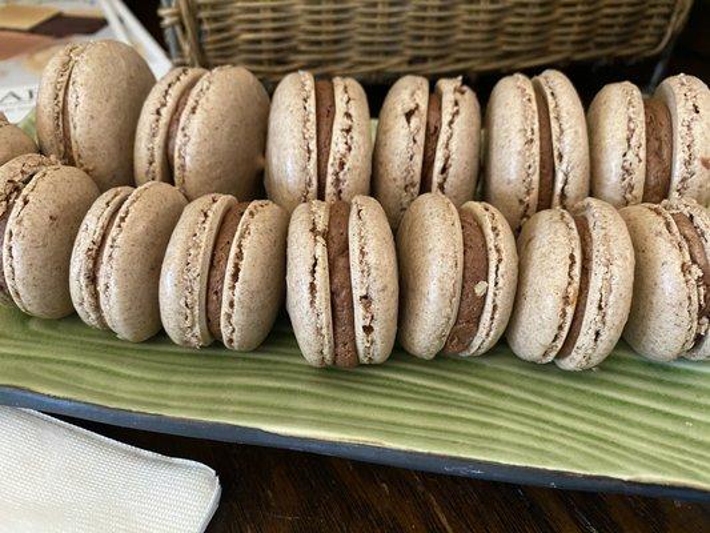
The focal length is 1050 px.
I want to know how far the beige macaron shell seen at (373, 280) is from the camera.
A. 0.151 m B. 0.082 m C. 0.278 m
C. 0.278 m
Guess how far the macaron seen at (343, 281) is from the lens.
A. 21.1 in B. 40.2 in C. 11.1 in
C. 11.1 in
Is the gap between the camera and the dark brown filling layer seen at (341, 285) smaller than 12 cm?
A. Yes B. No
B. No
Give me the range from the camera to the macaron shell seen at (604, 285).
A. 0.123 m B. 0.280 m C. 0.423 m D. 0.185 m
B. 0.280 m
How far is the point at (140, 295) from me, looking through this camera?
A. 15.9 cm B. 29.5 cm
B. 29.5 cm
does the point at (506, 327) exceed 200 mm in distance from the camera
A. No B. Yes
B. Yes
